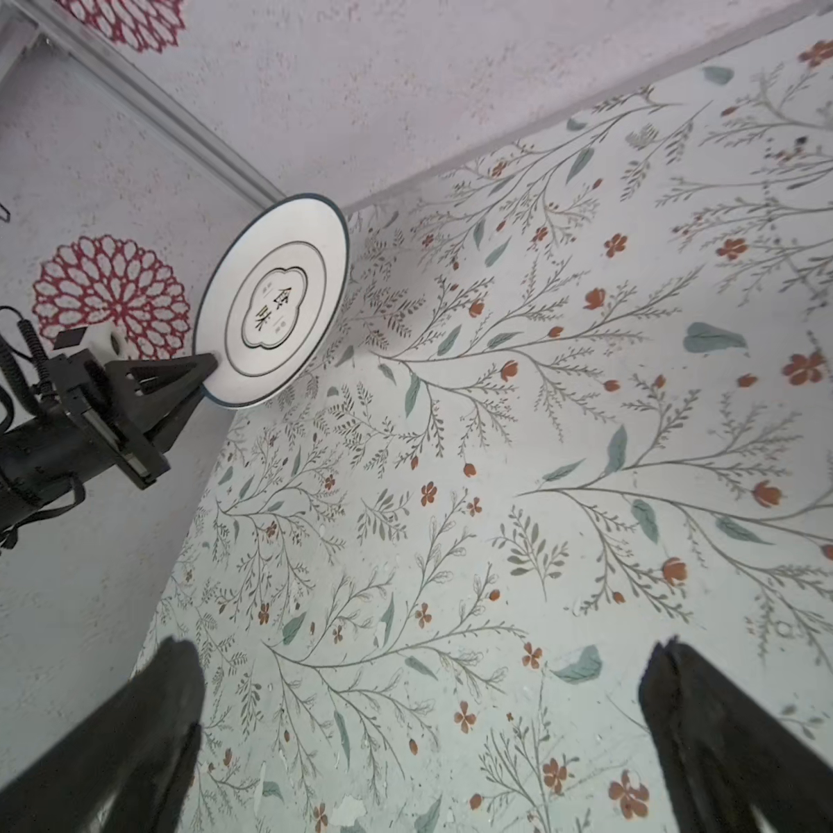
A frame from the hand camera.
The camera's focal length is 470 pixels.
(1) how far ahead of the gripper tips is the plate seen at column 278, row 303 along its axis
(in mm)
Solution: about 328 millimetres
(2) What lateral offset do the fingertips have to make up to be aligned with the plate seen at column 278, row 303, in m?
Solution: 0.134 metres left
